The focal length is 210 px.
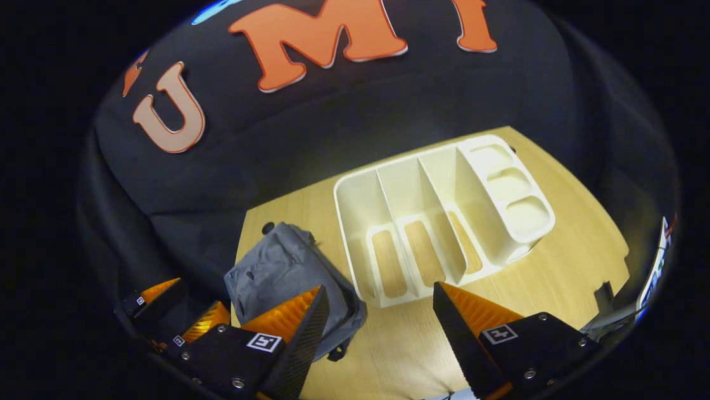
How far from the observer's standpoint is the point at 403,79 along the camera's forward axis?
42.9 centimetres

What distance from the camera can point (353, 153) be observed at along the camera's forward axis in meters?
0.617

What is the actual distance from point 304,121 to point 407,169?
31.5cm

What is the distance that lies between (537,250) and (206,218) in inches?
45.27

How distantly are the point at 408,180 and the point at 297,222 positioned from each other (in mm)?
372

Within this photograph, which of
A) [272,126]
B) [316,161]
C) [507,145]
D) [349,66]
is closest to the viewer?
[507,145]

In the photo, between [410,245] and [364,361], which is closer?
[364,361]

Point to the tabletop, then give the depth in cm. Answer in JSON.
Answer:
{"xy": [534, 272], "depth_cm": 25.3}

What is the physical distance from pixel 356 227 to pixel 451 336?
342 mm

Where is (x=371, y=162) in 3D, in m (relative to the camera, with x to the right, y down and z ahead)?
(0.053, -0.141, 0.660)

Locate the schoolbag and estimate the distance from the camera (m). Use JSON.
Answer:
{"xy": [282, 272], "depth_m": 0.418}

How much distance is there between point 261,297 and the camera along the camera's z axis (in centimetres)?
38.3

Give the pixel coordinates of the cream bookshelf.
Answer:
[440,222]

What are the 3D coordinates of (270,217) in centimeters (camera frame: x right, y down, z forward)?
(-29.7, 6.7, 66.2)

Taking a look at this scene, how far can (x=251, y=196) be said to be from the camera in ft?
2.235

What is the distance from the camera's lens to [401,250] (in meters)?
0.423

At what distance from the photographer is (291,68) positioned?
35.0 cm

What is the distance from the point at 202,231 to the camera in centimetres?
73.2

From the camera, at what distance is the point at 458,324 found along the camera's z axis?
8.2 centimetres

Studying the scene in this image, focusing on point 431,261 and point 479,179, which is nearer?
point 479,179
